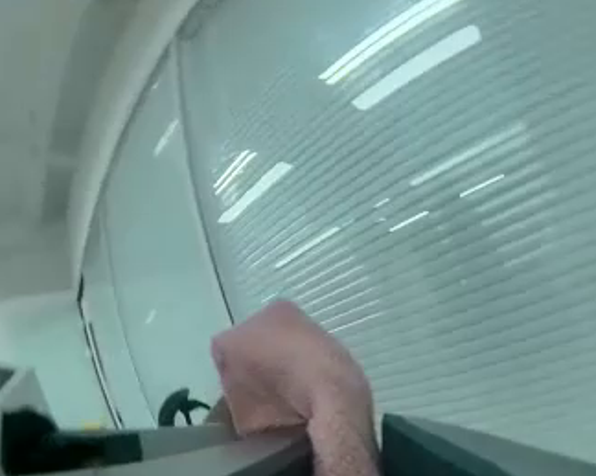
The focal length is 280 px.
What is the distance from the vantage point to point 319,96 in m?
0.528

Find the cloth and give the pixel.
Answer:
[328,460]

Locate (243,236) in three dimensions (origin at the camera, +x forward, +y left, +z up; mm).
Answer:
(669, 128, 5)

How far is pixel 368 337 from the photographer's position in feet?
1.457

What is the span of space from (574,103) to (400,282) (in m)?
0.364

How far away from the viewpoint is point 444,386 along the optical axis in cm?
35.1

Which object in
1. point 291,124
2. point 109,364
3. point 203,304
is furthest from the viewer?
point 109,364

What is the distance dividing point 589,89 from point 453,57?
0.203 m

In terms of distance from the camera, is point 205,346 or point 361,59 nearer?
point 361,59

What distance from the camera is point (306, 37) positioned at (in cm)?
56.3

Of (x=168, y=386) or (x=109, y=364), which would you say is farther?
(x=109, y=364)

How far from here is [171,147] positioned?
94.7cm

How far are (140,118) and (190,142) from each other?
22.87 inches

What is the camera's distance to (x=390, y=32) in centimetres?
42.9

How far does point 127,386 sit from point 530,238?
2.099 m

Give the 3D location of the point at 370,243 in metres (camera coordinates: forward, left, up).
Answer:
(0.445, -0.118, -0.008)

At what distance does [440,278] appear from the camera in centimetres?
36.4

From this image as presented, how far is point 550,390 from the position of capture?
24.2 cm
